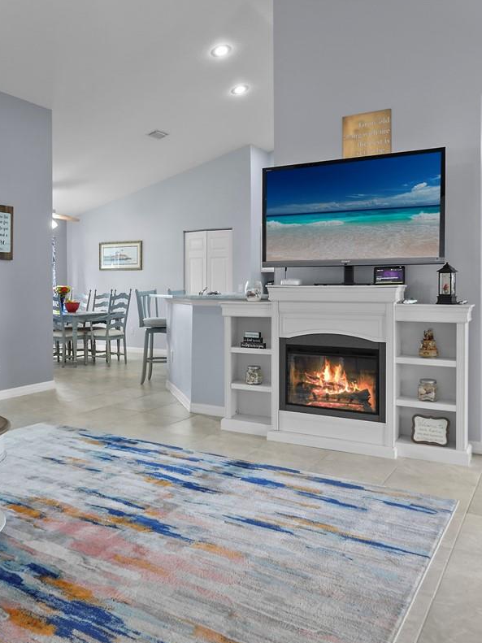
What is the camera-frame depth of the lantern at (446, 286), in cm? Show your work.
Opposite edges: (447, 262), (447, 304)
Real size across the line of sight ≈ 27.8 cm
Size in pixels = 304 - 262 = 42 px
Focal length ≈ 530 px
Depth = focal length · real size / size in pixels = 530 · 27.8 / 42 = 350.8 cm
